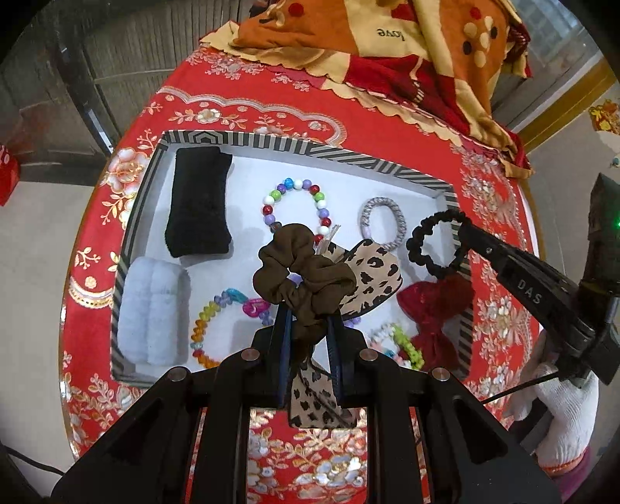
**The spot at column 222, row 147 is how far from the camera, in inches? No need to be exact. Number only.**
8

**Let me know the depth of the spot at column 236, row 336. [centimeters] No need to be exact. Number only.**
18

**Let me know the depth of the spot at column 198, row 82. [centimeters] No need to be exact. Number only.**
25

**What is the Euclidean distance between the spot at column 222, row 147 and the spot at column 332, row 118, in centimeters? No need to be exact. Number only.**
15

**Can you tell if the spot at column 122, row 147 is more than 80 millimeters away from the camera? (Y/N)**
Y

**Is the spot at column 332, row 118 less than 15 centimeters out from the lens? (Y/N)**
N

